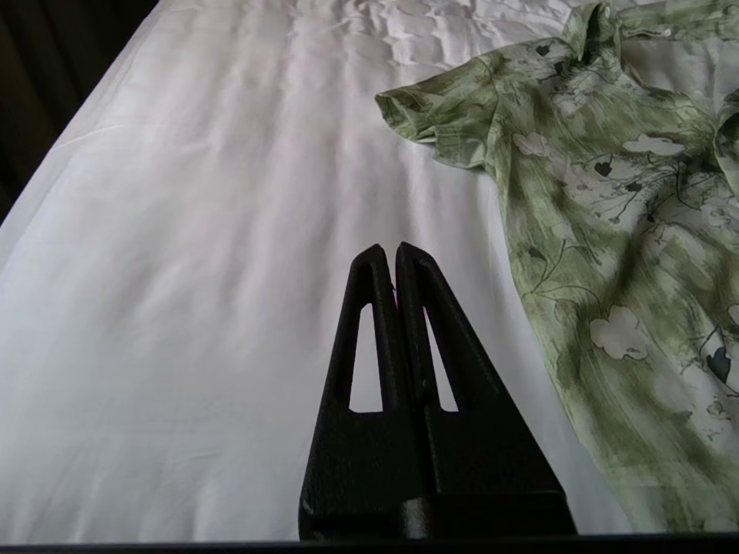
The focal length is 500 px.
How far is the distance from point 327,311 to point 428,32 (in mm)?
506

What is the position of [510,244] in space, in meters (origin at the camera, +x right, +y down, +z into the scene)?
(0.106, -0.025, 0.386)

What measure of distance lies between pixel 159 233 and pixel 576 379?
0.983ft

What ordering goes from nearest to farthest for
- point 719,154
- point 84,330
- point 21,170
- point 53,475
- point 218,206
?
point 53,475, point 84,330, point 218,206, point 719,154, point 21,170

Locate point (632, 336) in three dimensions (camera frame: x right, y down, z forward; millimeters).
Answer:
(174, 40, 338)

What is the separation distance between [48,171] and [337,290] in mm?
253

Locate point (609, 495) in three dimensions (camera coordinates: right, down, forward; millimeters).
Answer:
(131, 119, 277)

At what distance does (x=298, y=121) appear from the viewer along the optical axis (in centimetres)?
49.5

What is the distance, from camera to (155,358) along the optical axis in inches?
11.55

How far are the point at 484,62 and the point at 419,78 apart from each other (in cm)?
7.4

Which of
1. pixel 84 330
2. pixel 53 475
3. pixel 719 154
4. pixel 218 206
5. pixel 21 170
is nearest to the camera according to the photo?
pixel 53 475

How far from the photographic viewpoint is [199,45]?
1.917ft

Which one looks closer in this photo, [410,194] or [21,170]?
[410,194]

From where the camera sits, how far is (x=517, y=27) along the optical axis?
709mm

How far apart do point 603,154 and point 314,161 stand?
0.274 meters

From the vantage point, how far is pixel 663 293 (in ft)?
1.199

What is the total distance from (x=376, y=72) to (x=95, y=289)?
0.415m

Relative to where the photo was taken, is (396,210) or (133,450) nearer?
(133,450)

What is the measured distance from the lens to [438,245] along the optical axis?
0.394m

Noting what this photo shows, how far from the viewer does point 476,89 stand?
0.537 m

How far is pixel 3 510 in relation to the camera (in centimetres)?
23.2

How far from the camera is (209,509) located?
0.833ft

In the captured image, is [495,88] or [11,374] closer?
[11,374]
